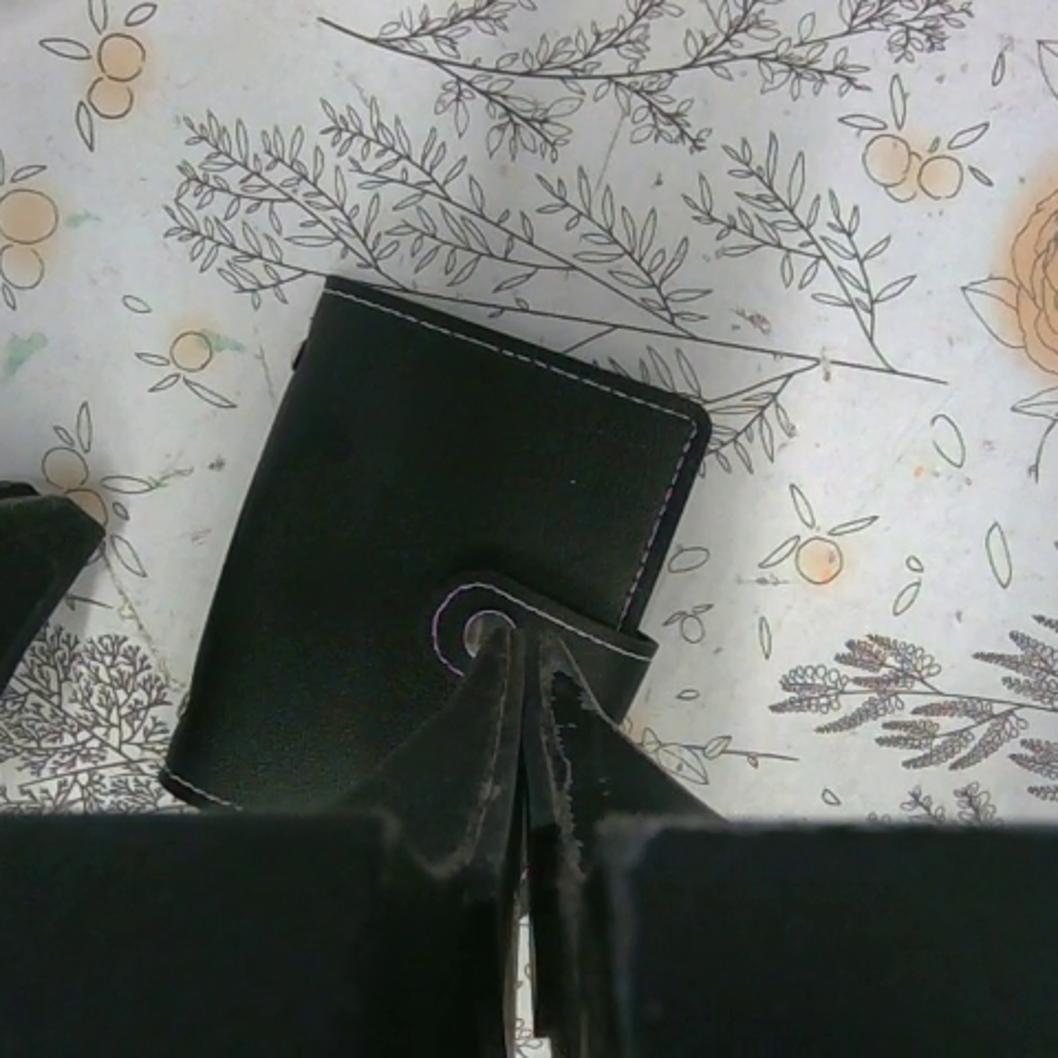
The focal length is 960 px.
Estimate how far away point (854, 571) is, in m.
0.187
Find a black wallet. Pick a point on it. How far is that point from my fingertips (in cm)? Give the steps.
Where the fingertips would meet: at (526, 657), depth ≈ 14.9 cm
Black wallet: at (479, 468), depth ≈ 17.0 cm
Forward = object depth - fingertip depth = 17.0 - 14.9 = 2.1 cm
Right of the fingertips ≈ -0.8 cm
Down from the fingertips ≈ -3.1 cm
Total distance = sqrt(forward^2 + right^2 + down^2) = sqrt(2.1^2 + (-0.8)^2 + (-3.1)^2) = 3.8 cm
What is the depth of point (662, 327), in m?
0.184
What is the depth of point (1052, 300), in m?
0.179
